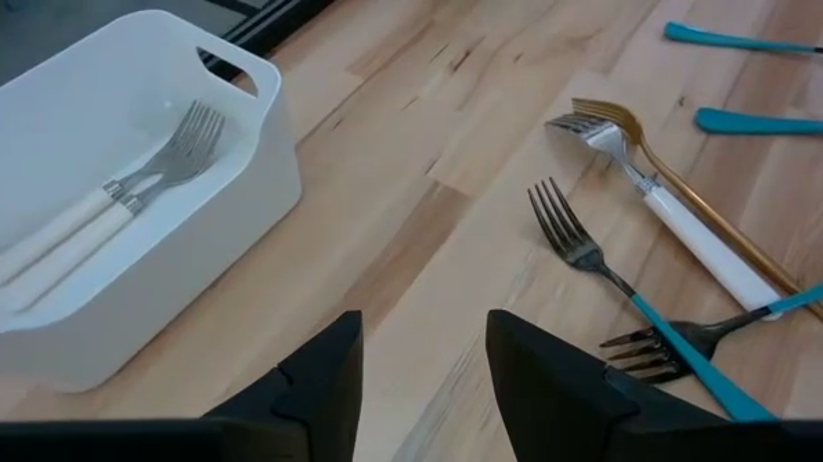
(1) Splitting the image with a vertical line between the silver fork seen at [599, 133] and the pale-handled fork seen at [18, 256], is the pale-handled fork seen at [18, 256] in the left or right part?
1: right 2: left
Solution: 2
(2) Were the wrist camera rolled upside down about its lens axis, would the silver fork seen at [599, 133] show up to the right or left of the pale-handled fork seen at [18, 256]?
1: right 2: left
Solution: 2
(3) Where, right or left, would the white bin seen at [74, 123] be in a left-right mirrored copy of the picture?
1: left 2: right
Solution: 2
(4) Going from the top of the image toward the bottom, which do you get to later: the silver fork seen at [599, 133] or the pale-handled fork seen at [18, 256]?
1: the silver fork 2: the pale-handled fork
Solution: 2
